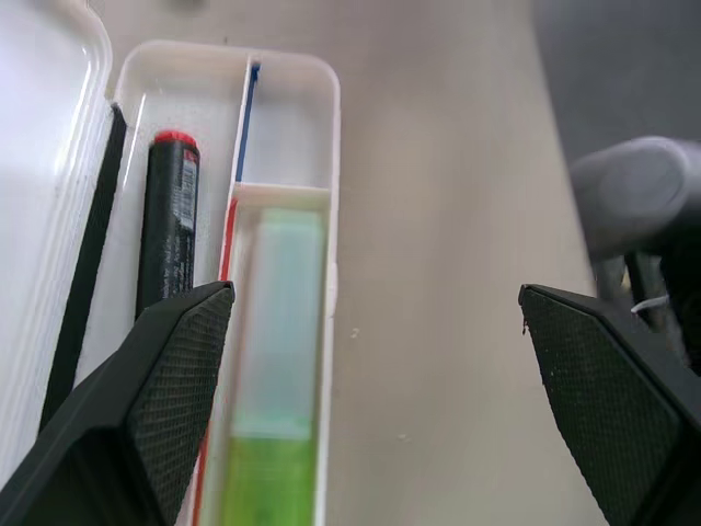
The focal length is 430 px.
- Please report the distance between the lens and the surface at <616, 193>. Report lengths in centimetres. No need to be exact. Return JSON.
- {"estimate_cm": 33}
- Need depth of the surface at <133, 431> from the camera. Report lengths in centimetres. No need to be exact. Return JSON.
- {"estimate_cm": 6}
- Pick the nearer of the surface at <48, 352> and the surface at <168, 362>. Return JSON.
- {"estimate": "surface at <168, 362>"}
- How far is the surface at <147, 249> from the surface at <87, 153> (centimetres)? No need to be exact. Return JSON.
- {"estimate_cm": 5}
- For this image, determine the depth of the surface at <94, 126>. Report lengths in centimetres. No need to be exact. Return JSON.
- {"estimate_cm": 16}
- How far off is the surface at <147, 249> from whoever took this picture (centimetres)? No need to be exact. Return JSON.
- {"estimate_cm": 15}
